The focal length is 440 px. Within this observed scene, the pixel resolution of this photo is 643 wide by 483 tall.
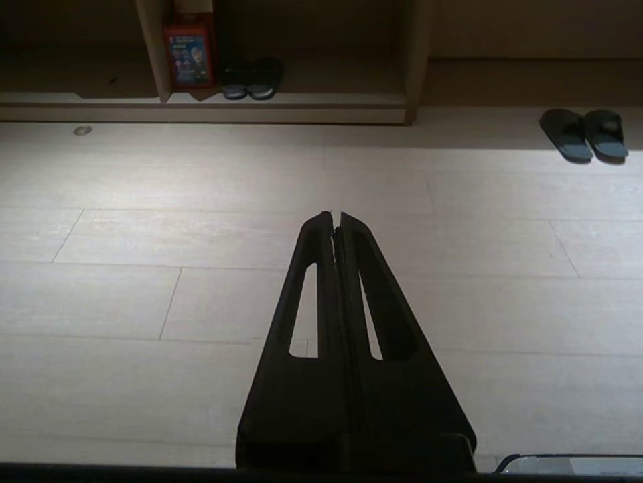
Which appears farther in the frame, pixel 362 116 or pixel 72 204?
pixel 362 116

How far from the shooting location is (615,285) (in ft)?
3.249

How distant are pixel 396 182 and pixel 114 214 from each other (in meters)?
0.771

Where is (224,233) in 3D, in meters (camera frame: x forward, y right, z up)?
(1.082, -0.243, 0.021)

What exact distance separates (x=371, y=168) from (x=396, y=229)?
26.4cm

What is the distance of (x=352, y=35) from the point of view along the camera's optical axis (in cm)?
173.2

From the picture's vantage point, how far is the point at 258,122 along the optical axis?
145.1 centimetres

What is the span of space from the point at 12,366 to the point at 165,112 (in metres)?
0.917

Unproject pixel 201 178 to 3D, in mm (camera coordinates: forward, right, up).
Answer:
(1236, -344, 180)

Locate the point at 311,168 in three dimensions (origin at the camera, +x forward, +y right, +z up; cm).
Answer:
(127.6, -3.0, 21.2)

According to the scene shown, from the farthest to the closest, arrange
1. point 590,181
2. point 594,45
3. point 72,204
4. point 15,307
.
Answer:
point 594,45 > point 590,181 > point 72,204 > point 15,307

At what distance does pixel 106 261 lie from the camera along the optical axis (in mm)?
1004

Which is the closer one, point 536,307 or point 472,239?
point 536,307

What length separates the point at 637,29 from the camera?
1.739 metres

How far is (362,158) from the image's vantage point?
1.319 m

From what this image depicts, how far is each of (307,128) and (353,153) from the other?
7.90 inches

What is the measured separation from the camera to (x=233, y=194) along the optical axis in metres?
1.190

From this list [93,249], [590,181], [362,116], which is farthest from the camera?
[362,116]

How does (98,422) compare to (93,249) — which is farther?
(93,249)

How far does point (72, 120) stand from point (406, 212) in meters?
1.161

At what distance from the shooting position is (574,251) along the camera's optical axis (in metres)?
1.061

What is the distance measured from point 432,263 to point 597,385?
38.8 centimetres

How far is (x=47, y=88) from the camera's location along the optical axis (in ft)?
4.792
